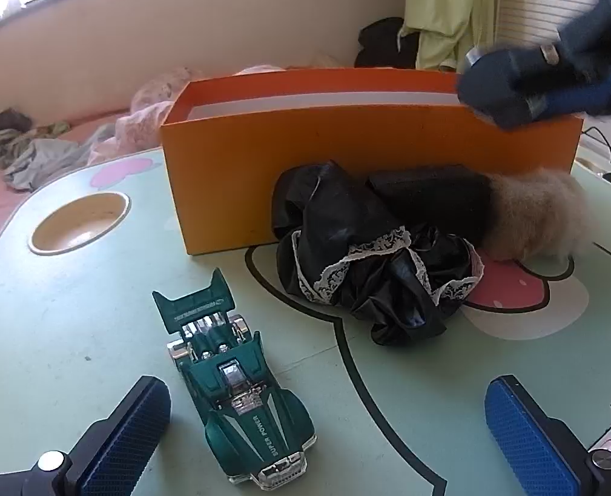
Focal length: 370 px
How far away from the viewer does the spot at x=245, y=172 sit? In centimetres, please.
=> roughly 15.9 cm
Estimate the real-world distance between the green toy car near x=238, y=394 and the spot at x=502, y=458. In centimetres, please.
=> roughly 7.9 cm
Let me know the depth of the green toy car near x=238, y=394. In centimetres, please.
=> roughly 9.1 cm
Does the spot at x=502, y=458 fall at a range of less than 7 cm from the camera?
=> no
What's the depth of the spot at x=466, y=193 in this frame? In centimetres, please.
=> roughly 14.7 cm
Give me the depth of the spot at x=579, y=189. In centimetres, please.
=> roughly 16.2 cm
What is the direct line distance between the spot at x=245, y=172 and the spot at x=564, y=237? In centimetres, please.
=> roughly 15.6 cm
